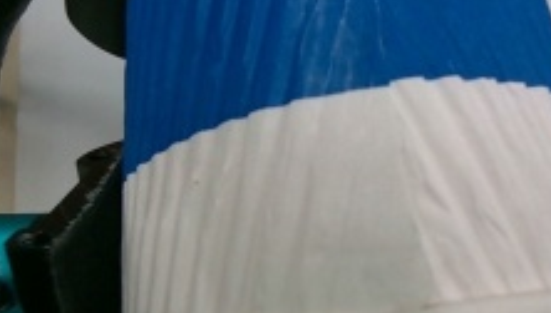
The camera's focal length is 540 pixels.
<question>What is the distance between the camera and the point at (482, 31)? [cm] Roughly is fine.</question>
<answer>7 cm.</answer>
<question>Guess how far the point at (326, 199) is from the lens. [cm] Roughly is fine.</question>
<answer>6 cm.</answer>
<question>At what distance from the camera does the point at (217, 142) appear? [cm] Roughly is fine.</question>
<answer>7 cm.</answer>
